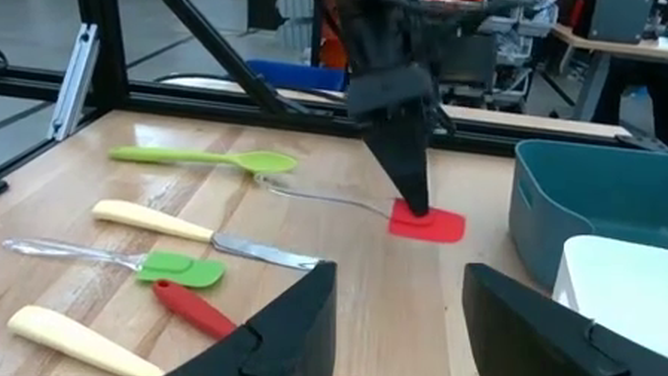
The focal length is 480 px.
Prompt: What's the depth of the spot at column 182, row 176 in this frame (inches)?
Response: 20.0

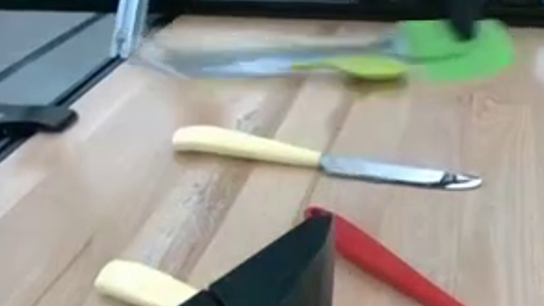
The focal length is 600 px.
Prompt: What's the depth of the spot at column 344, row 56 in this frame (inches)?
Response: 20.6

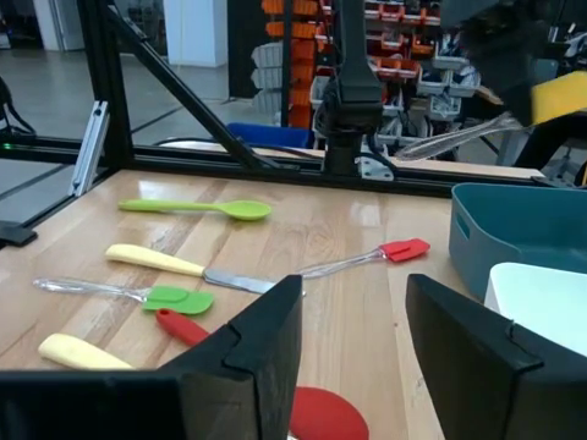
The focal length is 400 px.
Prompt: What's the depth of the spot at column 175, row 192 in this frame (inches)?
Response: 23.3

